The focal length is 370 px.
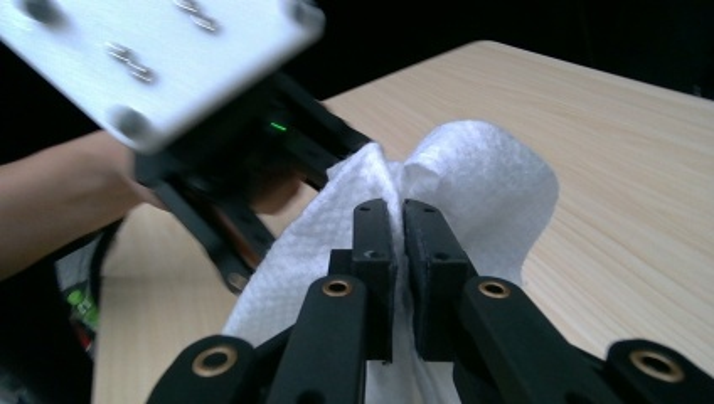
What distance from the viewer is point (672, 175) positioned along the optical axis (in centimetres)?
30.2

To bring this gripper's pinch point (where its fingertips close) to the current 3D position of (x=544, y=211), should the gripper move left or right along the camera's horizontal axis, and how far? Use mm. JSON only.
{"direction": "right", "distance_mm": 62}

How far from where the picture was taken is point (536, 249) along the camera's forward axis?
0.271 m

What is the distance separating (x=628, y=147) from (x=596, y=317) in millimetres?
196

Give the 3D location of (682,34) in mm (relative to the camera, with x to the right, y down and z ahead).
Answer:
(1040, -534, 1162)

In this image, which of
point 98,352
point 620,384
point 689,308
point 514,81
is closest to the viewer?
point 620,384

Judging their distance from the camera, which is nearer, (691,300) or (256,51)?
(256,51)

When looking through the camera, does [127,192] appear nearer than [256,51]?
No

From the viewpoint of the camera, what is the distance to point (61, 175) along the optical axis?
0.211 m

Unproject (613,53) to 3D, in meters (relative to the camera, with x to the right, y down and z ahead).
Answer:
(0.922, -0.533, 1.300)

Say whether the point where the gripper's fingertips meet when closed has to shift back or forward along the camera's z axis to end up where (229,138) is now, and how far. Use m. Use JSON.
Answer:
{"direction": "forward", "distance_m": 0.033}

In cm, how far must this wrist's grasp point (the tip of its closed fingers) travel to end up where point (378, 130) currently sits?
34.0

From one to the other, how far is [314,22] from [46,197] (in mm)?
208

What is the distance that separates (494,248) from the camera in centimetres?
13.3

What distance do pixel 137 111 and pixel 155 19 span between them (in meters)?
0.029

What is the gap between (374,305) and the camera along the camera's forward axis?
0.073m

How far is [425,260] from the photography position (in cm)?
7.2

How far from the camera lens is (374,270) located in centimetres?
7.1

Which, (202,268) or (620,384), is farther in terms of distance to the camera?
(202,268)

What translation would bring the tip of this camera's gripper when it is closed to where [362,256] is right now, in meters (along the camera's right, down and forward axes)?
(-0.008, 0.004, -0.039)

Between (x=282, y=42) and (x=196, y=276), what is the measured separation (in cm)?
26.3

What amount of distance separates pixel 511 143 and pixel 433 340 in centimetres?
7.3

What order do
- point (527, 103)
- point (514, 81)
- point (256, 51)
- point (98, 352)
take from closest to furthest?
point (256, 51) → point (98, 352) → point (527, 103) → point (514, 81)

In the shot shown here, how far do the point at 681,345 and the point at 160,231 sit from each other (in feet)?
1.364

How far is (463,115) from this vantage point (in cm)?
43.2

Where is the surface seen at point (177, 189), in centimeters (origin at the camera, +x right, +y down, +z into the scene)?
(-7.0, -0.5, 14.2)

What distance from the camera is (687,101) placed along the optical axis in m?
0.376
